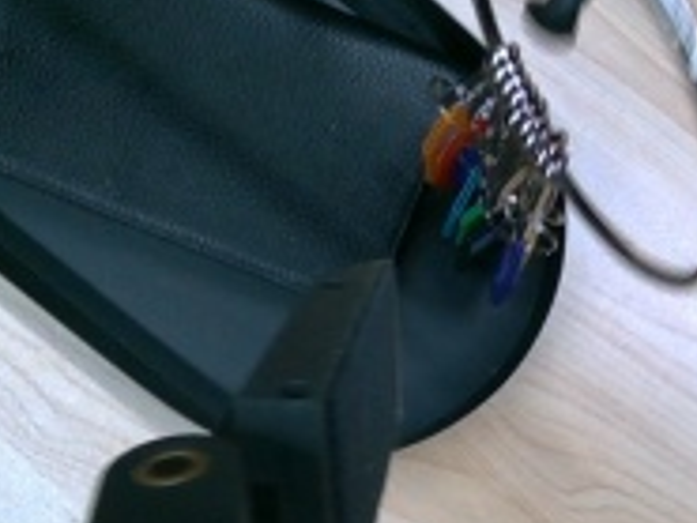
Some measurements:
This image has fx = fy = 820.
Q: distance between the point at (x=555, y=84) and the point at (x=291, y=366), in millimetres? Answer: 248 mm
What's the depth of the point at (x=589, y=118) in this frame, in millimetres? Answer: 300 mm
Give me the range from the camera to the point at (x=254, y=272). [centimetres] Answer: 28.7 cm
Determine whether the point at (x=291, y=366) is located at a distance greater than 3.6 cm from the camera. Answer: yes
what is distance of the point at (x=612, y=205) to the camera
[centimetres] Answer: 29.5 cm
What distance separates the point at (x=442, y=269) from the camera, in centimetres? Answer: 29.1 cm
